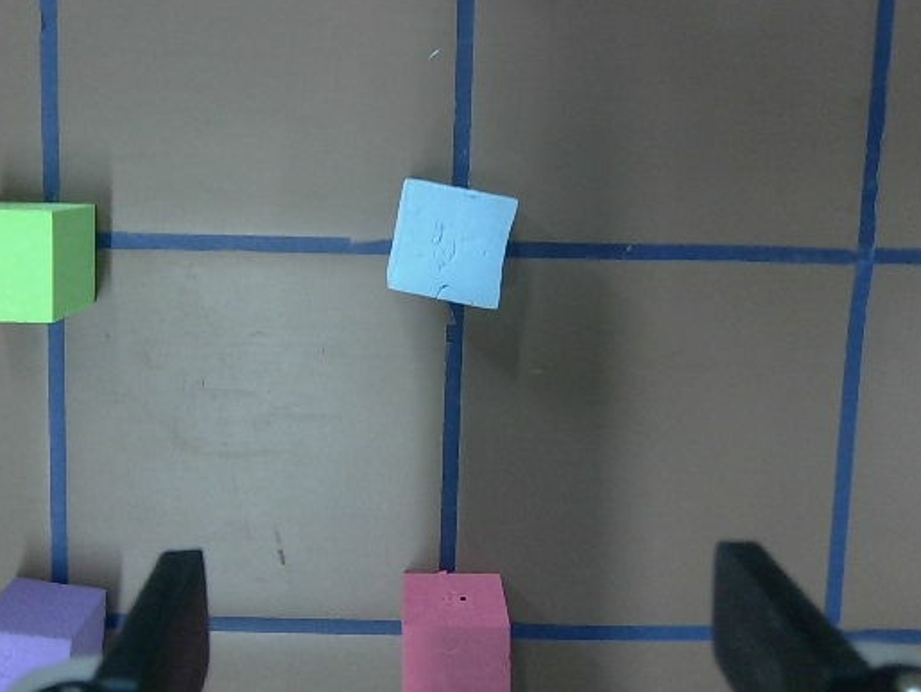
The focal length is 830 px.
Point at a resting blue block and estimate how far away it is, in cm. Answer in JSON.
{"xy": [450, 235], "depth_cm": 44.0}
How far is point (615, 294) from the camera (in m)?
0.497
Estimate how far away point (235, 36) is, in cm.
48.3
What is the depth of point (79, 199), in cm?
49.4
